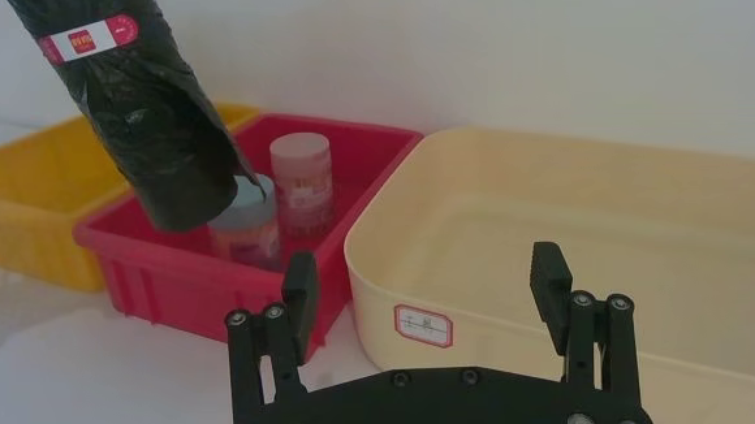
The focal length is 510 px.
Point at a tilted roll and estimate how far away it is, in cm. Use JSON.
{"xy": [120, 61], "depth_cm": 18.9}
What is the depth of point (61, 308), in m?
0.368
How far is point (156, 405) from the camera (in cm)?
30.3
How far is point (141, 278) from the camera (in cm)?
32.7
